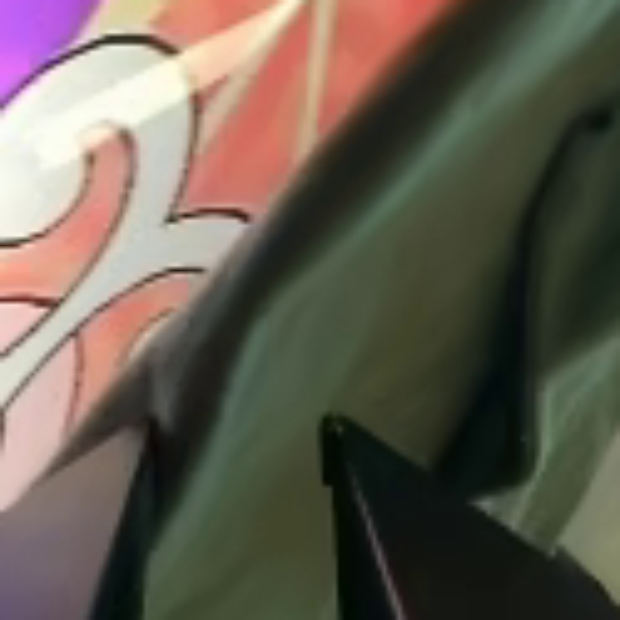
Of pixel 171,295 and pixel 473,528, which lies nearer to the camera?
a) pixel 473,528
b) pixel 171,295
=> a) pixel 473,528
Depth to pixel 186,37, please.
a) 9 cm
b) 17 cm
=> b) 17 cm
Between pixel 57,146 and pixel 121,27, what's the distance? No need to be exact.
=> 2 cm
